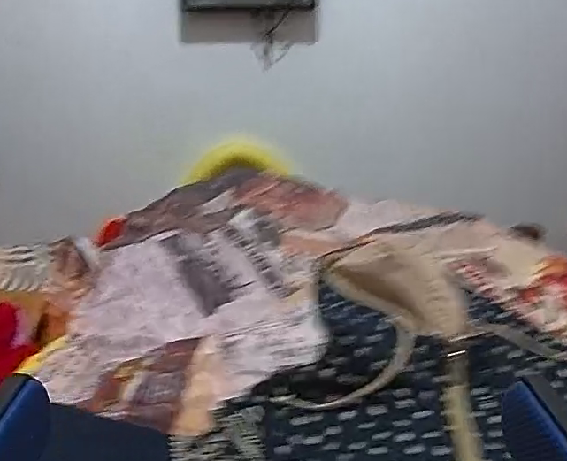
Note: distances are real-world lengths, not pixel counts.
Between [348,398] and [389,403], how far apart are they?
4.2 cm

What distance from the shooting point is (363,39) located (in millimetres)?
1587

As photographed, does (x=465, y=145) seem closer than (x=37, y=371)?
No

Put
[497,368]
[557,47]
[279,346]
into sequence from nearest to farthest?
1. [497,368]
2. [279,346]
3. [557,47]

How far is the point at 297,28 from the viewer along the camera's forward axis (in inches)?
61.58

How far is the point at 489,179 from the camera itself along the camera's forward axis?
5.846ft

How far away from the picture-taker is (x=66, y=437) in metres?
0.45

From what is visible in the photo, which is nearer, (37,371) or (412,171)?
(37,371)

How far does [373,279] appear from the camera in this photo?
2.123 ft

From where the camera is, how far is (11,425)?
0.10 m

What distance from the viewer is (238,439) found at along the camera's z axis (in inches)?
19.59

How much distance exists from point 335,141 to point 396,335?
1210 mm

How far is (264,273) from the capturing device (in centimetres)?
80.6

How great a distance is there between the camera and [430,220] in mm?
930

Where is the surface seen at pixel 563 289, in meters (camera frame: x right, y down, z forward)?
(0.403, 0.086, 0.706)

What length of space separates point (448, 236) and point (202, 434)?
53.9 cm

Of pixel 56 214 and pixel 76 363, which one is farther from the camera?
pixel 56 214

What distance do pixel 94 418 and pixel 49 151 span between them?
4.478 feet

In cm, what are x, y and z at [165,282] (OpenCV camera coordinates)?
(-17.0, 7.6, 77.3)

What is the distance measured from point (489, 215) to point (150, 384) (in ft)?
5.10

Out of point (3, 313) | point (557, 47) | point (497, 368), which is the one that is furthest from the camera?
point (557, 47)

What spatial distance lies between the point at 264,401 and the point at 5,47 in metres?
1.50

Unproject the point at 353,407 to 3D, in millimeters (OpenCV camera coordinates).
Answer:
(72, 181, 533)
